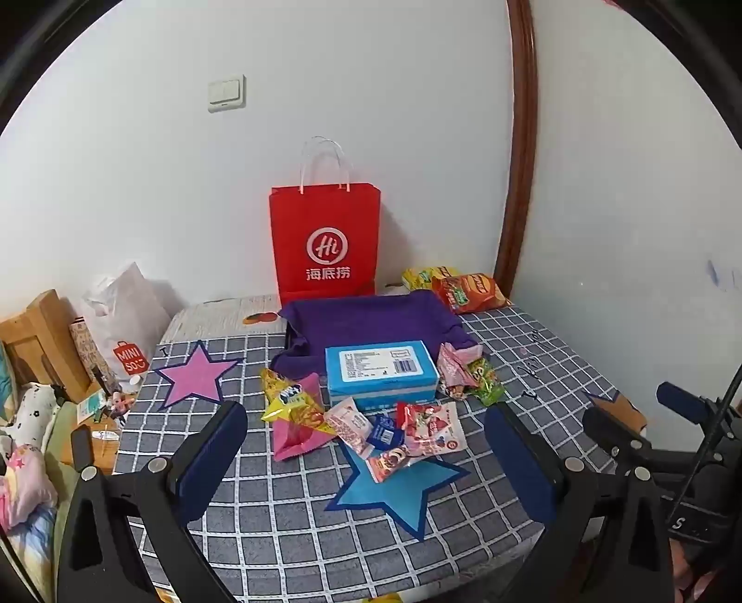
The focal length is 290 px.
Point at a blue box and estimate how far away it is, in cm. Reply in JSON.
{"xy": [380, 375], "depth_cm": 39.1}
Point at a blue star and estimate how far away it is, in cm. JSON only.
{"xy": [403, 493], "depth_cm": 28.9}
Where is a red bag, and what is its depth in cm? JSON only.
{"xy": [323, 227], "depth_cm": 55.5}
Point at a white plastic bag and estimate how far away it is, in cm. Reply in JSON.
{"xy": [124, 317], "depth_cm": 47.7}
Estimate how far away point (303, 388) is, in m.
0.359
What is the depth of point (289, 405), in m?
0.333
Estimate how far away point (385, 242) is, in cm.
74.1
